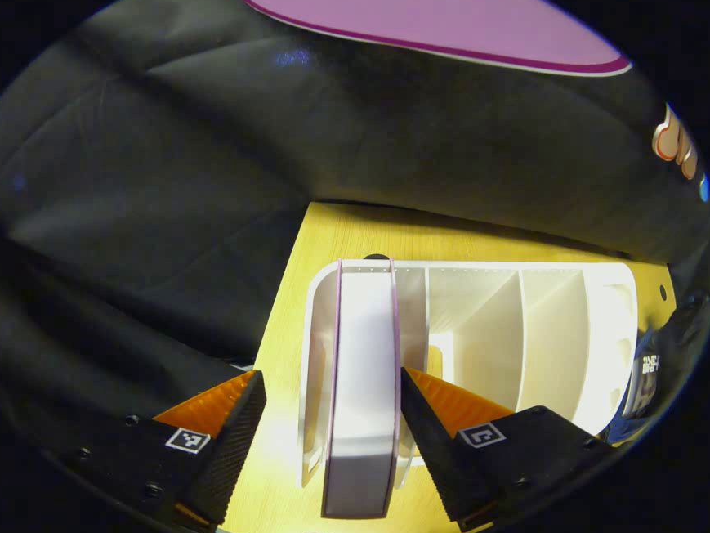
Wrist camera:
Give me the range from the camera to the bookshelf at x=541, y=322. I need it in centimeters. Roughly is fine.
About 24 cm.
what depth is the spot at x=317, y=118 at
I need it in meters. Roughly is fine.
Roughly 0.19 m from the viewpoint.
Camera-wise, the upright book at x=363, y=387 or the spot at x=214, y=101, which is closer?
The upright book at x=363, y=387, it seems.
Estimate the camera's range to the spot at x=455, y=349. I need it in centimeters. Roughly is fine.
It's roughly 30 cm from the lens.
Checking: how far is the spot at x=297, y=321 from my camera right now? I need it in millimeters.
About 368 mm from the camera.
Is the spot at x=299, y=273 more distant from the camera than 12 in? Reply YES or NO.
YES
